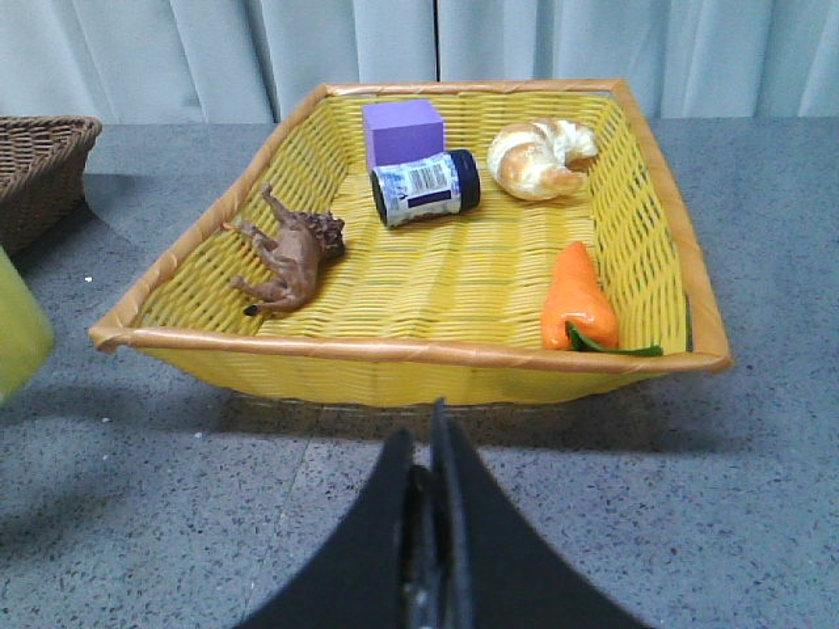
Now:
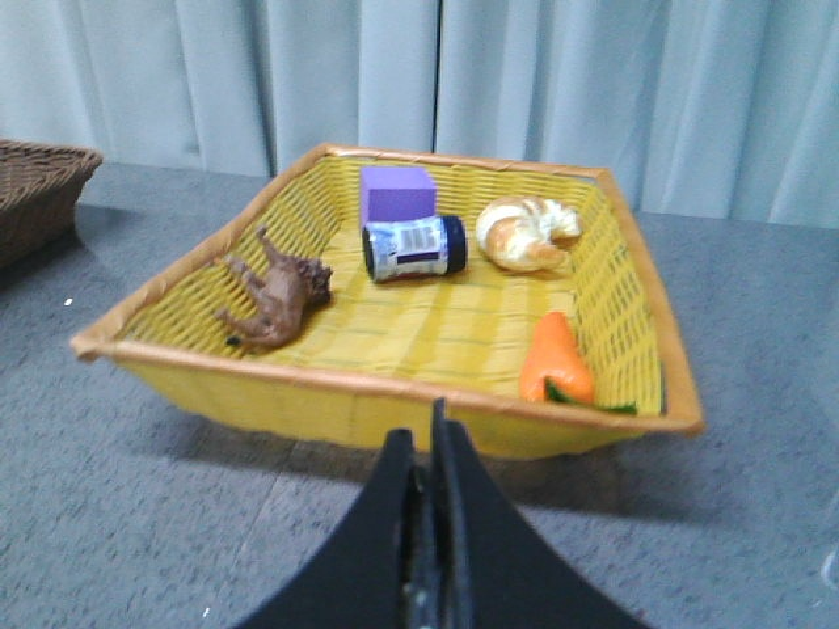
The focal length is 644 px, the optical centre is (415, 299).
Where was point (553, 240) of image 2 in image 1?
[570, 163]
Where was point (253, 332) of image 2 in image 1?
[270, 296]
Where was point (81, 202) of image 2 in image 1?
[88, 171]
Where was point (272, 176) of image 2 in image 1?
[274, 122]
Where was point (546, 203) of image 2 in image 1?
[559, 124]
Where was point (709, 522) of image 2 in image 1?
[742, 450]
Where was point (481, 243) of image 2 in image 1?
[494, 174]
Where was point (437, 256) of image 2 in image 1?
[449, 195]
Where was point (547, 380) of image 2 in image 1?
[568, 323]
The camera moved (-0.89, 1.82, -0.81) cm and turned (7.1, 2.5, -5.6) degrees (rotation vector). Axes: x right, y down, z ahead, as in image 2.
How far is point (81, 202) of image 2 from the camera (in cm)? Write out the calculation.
Same point in image 1: (88, 171)
Lens distortion: small
Corrected for the turn = (88, 171) rotated by (-7.1, -2.5, 5.6) degrees = (69, 218)
Parallax in y = 218 - 202 = 16 px
Pixels from centre = 218 - 299 = -81 px
Depth = (focal length * move down - pixels from centre * move ahead) / parallax = (644 * 1.82 - (-81) * (-0.81)) / 16 = (1172.08 - 65.61) / 16 = 1106.47 / 16 = 69.2 cm
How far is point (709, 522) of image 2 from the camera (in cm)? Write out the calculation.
Same point in image 1: (742, 450)
Lens distortion: small
Corrected for the turn = (742, 450) rotated by (-7.1, -2.5, 5.6) degrees = (699, 564)
Parallax in y = 564 - 522 = 42 px
Pixels from centre = 564 - 299 = 265 px
Depth = (focal length * move down - pixels from centre * move ahead) / parallax = (644 * 1.82 - 265 * (-0.81)) / 42 = (1172.08 - (-214.65)) / 42 = 1386.73 / 42 = 33.0 cm
